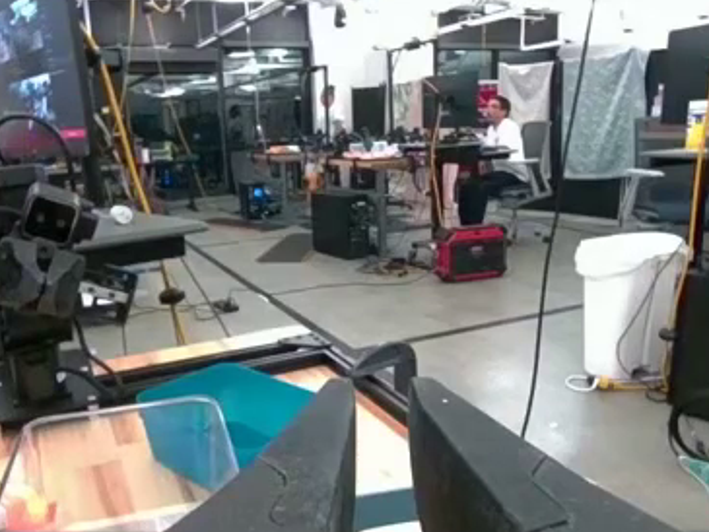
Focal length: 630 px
Prompt: The spot at (321, 119) is how far from the camera?
[a] 5.86m
[b] 11.46m
[c] 22.41m
Response: [a] 5.86m

Prompt: Identify whichever of the spot at (101, 296) and the spot at (525, 397) lies farther from the camera.
[a] the spot at (525, 397)
[b] the spot at (101, 296)
Response: [a] the spot at (525, 397)

Prompt: distance camera the spot at (428, 228)
[a] 7.61m
[b] 11.66m
[c] 4.97m
[d] 3.24m
Response: [c] 4.97m

Prompt: Along the viewing direction, how far away is the spot at (529, 311)?
[a] 3.68m
[b] 6.45m
[c] 2.10m
Response: [a] 3.68m

Prompt: distance camera the spot at (439, 292)
[a] 4.11m
[b] 0.93m
[c] 1.95m
[d] 8.65m
Response: [a] 4.11m

Prompt: How long would a straight line from the spot at (428, 228) to the spot at (529, 311) be?
[a] 1.47m
[b] 0.90m
Response: [a] 1.47m

Prompt: Find the distance between the spot at (525, 397) and the spot at (321, 119).
[a] 6.57m
[b] 11.11m
[c] 3.88m
[d] 2.29m
Response: [c] 3.88m

Prompt: If I'm looking through this camera, how far away is the spot at (197, 179)?
[a] 5.68m
[b] 2.65m
Response: [a] 5.68m

